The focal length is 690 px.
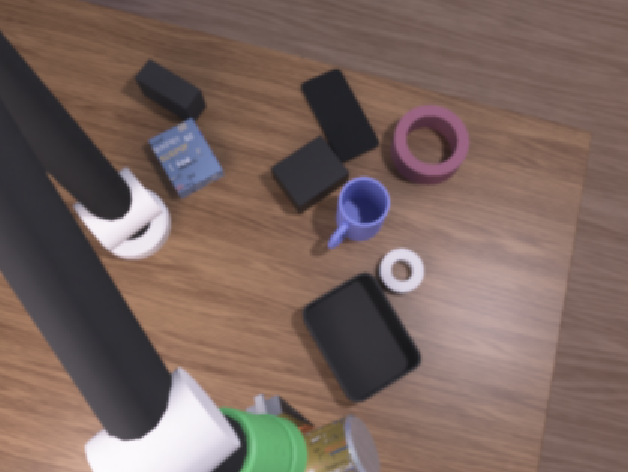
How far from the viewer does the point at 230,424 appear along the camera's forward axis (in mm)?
567

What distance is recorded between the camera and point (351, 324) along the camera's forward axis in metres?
0.972

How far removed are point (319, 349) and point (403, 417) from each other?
0.147m

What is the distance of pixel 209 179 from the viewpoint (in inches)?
39.32

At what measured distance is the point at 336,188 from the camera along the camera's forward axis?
100.6 cm

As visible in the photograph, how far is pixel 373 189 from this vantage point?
0.957m

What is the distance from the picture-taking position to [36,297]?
464mm

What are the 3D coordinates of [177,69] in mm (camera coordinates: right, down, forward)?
(-210, -257, 1060)

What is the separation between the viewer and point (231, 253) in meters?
0.996

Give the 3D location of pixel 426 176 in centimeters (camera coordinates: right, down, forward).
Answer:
(16.2, -8.6, 98.0)

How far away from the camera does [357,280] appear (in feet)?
3.234

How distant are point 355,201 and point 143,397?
57.5cm

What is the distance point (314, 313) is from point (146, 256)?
0.250m

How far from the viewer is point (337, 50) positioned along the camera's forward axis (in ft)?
6.137

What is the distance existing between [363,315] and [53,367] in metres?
0.426

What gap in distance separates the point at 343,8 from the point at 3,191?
1.603 metres

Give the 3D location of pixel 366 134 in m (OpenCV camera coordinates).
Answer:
(0.080, -0.154, 1.030)
